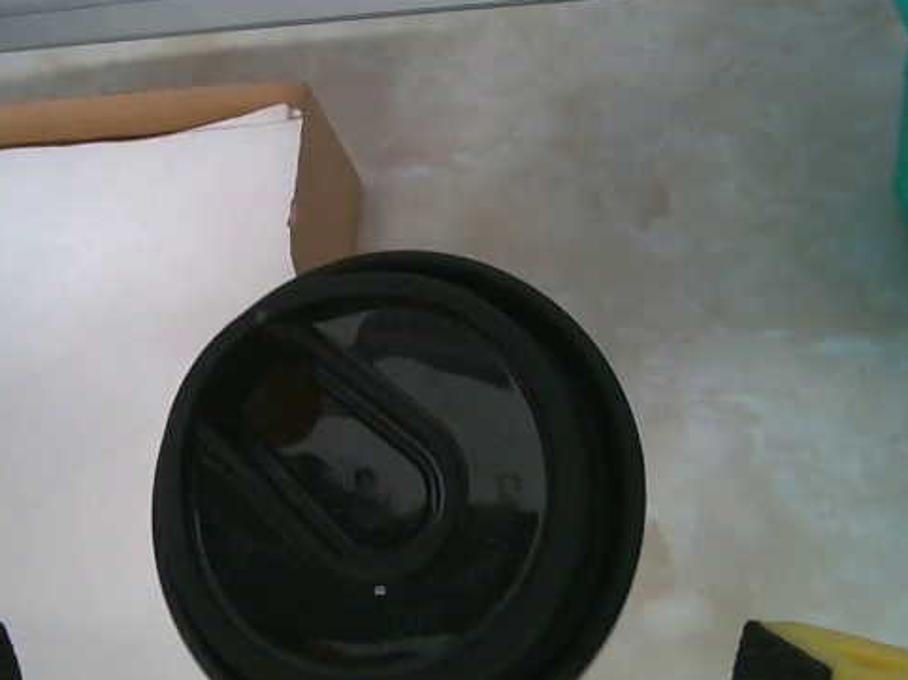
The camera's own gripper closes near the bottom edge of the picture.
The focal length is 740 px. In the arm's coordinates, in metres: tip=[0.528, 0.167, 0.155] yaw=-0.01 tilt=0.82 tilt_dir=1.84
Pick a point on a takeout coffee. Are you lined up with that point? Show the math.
Takeout coffee: pixel (396, 511)
Going straight down, the gripper lands at: (409, 656)
Gap right in the picture ≈ -0.001 m
Gap up in the picture ≈ 0.022 m
Picture right, in the arm's axes = (cos(yaw), sin(yaw)) = (cos(-0.01), sin(-0.01)) = (1.000, -0.010)
Picture up, in the arm's axes = (-sin(yaw), cos(yaw)) = (0.010, 1.000)
Move = gap right · picture right + gap up · picture up = -0.001 · (1.000, -0.010) + 0.022 · (0.010, 1.000) = (-0.001, 0.022) m
Goal = tip + move = (0.528, 0.167) + (-0.001, 0.022) = (0.527, 0.189) m
Distance to move = √((-0.001)² + 0.022²) = 0.022 m
Lined up (within 0.02 m)? 0.022 ≥ 0.02, so no
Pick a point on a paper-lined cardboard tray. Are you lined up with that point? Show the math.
Paper-lined cardboard tray: pixel (36, 375)
Going straight down, the gripper lands at: (409, 656)
Gap right in the picture ≈ -0.139 m
Gap up in the picture ≈ 0.083 m
Picture right, in the arm's axes = (cos(yaw), sin(yaw)) = (cos(-0.01), sin(-0.01)) = (1.000, -0.010)
Picture up, in the arm's axes = (-sin(yaw), cos(yaw)) = (0.010, 1.000)
Move = gap right · picture right + gap up · picture up = -0.139 · (1.000, -0.010) + 0.083 · (0.010, 1.000) = (-0.138, 0.084) m
Goal = tip + move = (0.528, 0.167) + (-0.138, 0.084) = (0.390, 0.251) m
Distance to move = √((-0.138)² + 0.084²) = 0.162 m
Lined up (within 0.02 m)? 0.162 ≥ 0.02, so no
